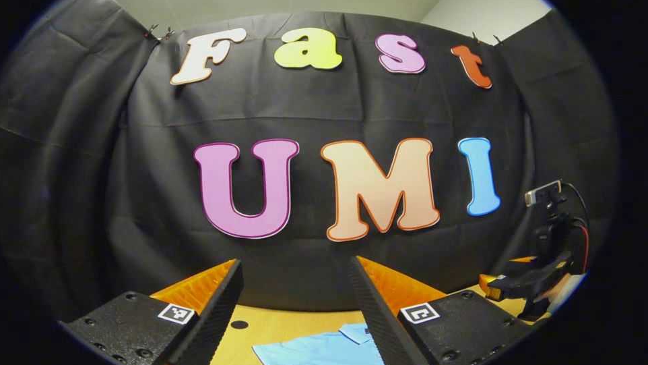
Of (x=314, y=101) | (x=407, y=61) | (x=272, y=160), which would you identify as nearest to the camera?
(x=272, y=160)

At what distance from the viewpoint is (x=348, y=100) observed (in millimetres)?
614

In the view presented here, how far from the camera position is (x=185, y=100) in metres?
0.589

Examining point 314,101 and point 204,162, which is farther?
point 314,101

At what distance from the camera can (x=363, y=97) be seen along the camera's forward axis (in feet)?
2.052

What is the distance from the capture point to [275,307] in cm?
56.6

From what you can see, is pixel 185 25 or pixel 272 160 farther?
pixel 185 25

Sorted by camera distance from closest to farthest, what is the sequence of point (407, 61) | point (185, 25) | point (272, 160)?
1. point (272, 160)
2. point (407, 61)
3. point (185, 25)

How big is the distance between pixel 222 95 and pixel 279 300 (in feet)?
2.523

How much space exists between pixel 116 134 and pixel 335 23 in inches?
42.38

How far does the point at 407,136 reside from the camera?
59.3 cm

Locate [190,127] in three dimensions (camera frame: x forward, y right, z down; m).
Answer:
(0.567, -0.420, -0.196)

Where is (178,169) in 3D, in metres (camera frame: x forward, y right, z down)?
(0.539, -0.436, -0.037)

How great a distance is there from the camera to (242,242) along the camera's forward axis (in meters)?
0.538

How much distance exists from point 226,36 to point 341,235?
0.996m

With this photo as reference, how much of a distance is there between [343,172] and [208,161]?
1.232 feet

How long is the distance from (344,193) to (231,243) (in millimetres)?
347

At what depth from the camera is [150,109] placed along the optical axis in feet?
1.859

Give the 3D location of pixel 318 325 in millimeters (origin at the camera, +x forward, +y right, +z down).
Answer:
(504, 0, 480)

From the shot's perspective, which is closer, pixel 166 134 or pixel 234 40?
pixel 166 134

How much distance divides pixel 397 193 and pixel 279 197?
30.8cm

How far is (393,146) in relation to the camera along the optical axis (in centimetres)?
58.2

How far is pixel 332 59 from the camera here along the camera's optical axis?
2.133 feet
